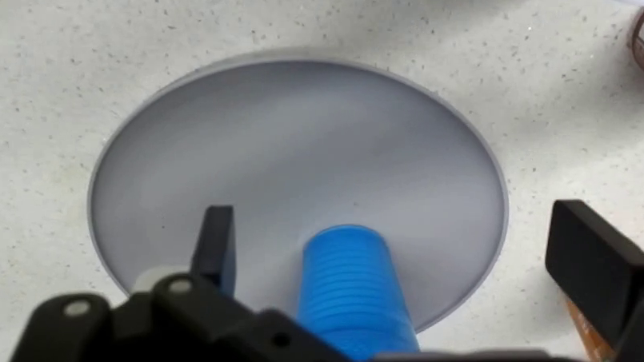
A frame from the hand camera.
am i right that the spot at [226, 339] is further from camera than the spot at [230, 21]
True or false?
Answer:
false
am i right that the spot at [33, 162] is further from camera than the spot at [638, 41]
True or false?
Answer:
true
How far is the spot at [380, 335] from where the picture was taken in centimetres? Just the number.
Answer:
31.2
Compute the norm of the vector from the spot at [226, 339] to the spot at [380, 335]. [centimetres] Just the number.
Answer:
23.0
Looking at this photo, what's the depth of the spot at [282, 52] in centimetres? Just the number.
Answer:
30.9
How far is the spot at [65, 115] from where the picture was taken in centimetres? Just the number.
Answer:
33.0
